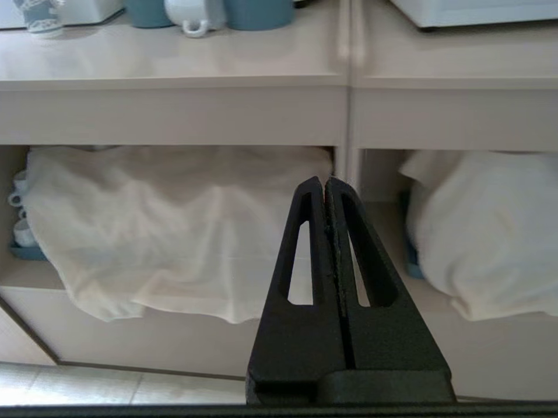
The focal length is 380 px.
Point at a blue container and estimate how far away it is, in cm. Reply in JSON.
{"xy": [248, 18], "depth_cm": 60.2}
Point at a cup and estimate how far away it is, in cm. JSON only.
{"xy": [25, 239], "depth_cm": 90.9}
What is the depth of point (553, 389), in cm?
91.0
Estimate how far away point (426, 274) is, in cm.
76.6
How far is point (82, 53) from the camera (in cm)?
58.0
